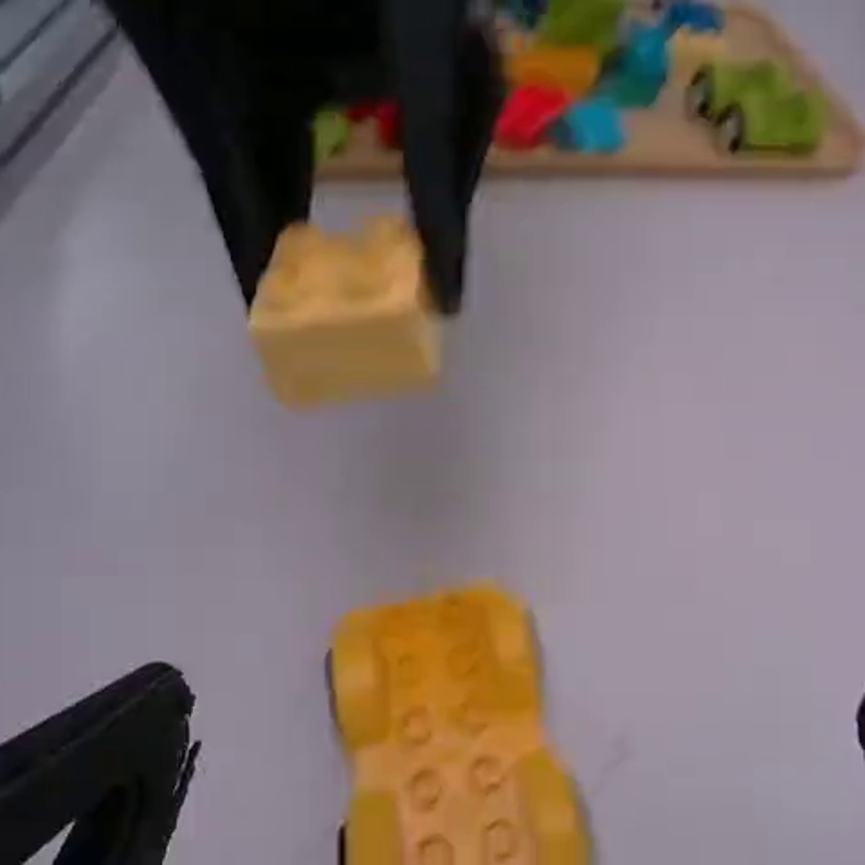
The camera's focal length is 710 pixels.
<question>How far does the red toy car at (532, 107) sit from the gripper fingertips?</question>
<answer>approx 16.6 in</answer>
<question>move needed by the fingertips to reach the pale-yellow square plastic block at (345, 325), gripper frame</question>
<answer>Shift 1.3 in left, 1.4 in up and 2.1 in forward.</answer>
